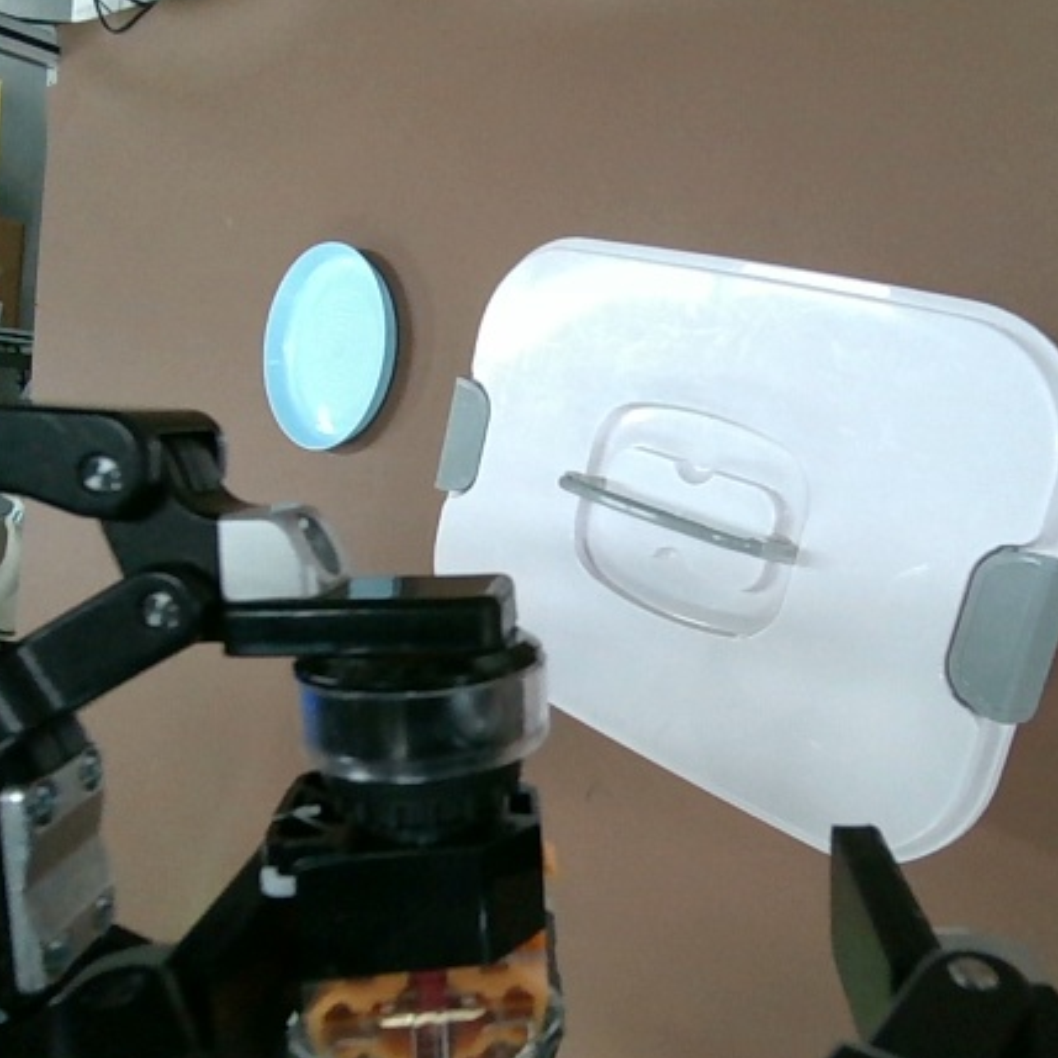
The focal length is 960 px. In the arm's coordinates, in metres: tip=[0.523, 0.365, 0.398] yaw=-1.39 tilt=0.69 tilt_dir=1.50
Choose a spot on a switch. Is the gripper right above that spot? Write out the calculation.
Switch: at (425, 923)
Where the gripper would land: (576, 851)
Offset right in the image ≈ 0.003 m
Offset up in the image ≈ -0.001 m
Image right, in the arm's axes = (cos(yaw), sin(yaw)) = (cos(-1.39), sin(-1.39)) = (0.180, -0.984)
Image up, in the arm's axes = (-sin(yaw), cos(yaw)) = (0.984, 0.180)
Move = offset right · image right + offset up · image up = 0.003 · (0.180, -0.984) + (-0.001) · (0.984, 0.180) = (0.000, -0.003) m
New position = tip + move = (0.523, 0.365) + (0.000, -0.003) = (0.523, 0.362) m
Length of the move = √(0.000² + (-0.003)²) = 0.003 m
Lined up (within 0.02 m)? 0.003 < 0.02, so yes
